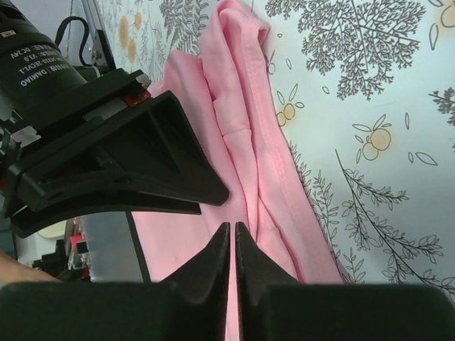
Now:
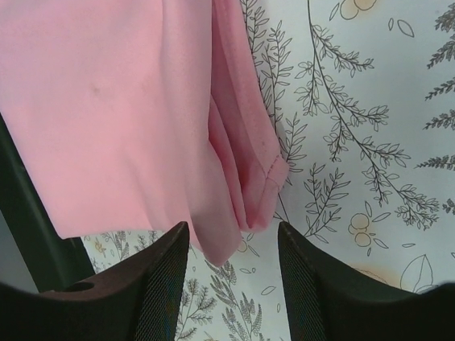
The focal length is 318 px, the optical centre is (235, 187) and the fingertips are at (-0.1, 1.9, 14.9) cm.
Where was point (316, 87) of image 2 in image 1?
[361, 222]
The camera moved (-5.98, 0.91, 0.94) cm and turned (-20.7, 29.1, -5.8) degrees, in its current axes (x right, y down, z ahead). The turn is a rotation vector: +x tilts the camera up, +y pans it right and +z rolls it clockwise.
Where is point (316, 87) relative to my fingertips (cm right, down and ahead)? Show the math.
Same point in image 1: (361, 222)
Lens distortion: small
Without the rotation = (361, 222) rotated by (20.7, -29.1, 5.8) degrees = (195, 108)
Parallax in x = 195 − 316 = -121 px
Pixels from centre = 195 − 235 = -40 px
Depth = (focal length × move right − pixels from centre × move ahead) / parallax = (318 × (-5.98) − (-40) × 0.94) / (-121) = (-1901.64 − (-37.6)) / (-121) = -1864.04 / (-121) = 15.4 cm
Right of the camera = (x − centre x) × depth / focal length = (316 − 235) × 15.4 / 318 = 3.9 cm
Down from the camera = (y − centre y) × depth / focal length = (87 − 187) × 15.4 / 318 = -4.8 cm
Offset = (right, down, depth) − fingertips = (3.9, -4.8, 15.4) − (-0.1, 1.9, 14.9) = (4.0, -6.7, 0.5) cm
Would the fingertips close on that exact spot? no
